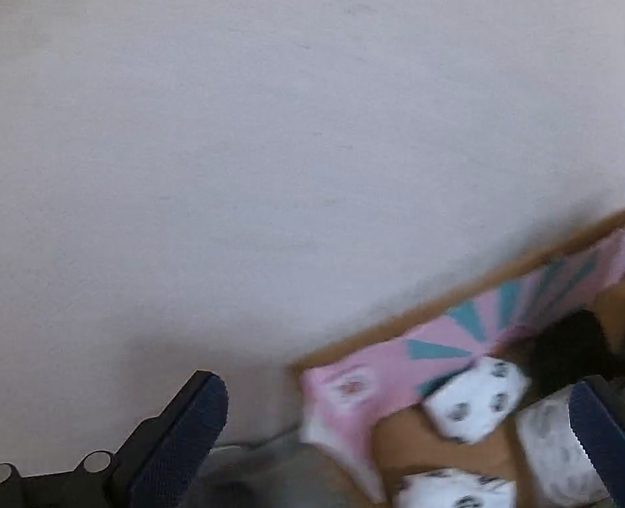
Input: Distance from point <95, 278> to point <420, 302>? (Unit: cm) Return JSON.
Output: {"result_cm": 18.2}
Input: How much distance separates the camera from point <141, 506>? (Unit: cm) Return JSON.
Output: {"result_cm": 6.7}
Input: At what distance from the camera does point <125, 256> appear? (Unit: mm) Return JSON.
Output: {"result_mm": 152}
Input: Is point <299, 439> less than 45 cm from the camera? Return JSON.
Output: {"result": true}
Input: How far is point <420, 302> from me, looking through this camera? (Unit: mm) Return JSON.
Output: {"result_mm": 241}
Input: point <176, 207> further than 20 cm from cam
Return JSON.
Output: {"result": false}
